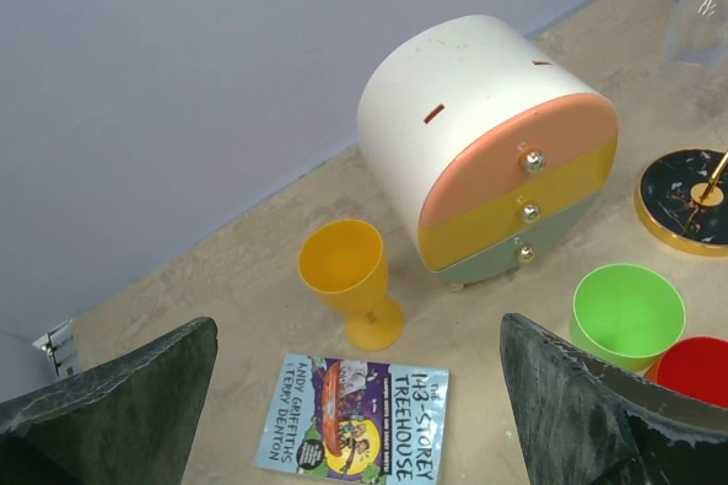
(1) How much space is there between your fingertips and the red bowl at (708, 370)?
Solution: 14.0 inches
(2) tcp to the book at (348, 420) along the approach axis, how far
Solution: 5.1 inches
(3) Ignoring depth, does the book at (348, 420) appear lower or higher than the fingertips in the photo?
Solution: lower
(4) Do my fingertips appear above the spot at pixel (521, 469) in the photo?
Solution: yes
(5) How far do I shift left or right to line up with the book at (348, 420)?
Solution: left: 1.1 inches
